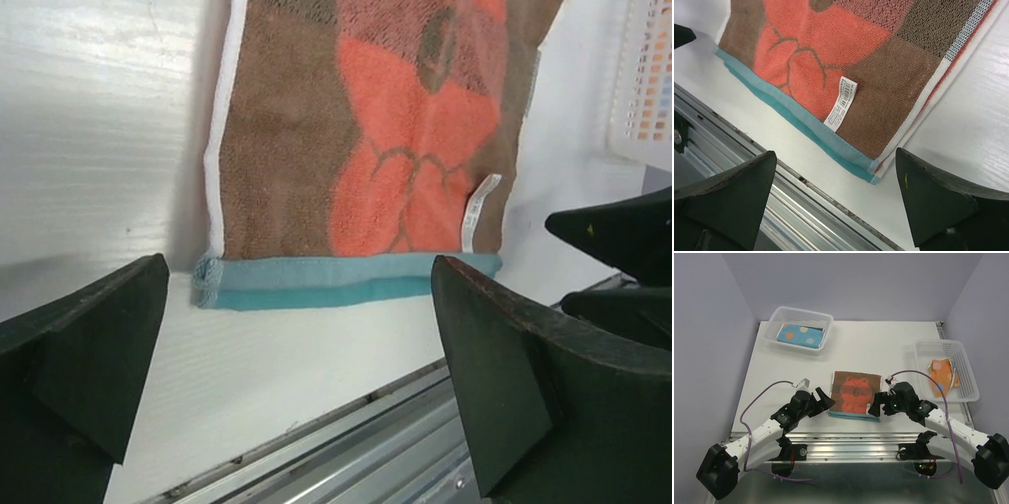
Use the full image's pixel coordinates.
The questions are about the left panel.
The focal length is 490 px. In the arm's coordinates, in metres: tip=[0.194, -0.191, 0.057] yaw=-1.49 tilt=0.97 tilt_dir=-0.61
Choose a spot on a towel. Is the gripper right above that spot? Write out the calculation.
Towel: pixel (388, 104)
Going straight down, the gripper lands at: (209, 235)
Offset right in the picture ~ 0.106 m
Offset up in the picture ~ 0.049 m
Picture right, in the arm's axes = (cos(yaw), sin(yaw)) = (cos(-1.49), sin(-1.49)) = (0.081, -0.997)
Picture up, in the arm's axes = (-sin(yaw), cos(yaw)) = (0.997, 0.081)
Move = offset right * picture right + offset up * picture up = 0.106 * (0.081, -0.997) + 0.049 * (0.997, 0.081) = (0.057, -0.102) m
Goal = tip + move = (0.194, -0.191) + (0.057, -0.102) = (0.251, -0.293) m
Length of the move = sqrt(0.057**2 + (-0.102)**2) = 0.117 m
Lined up (within 0.02 m)? 0.117 >= 0.02, so no
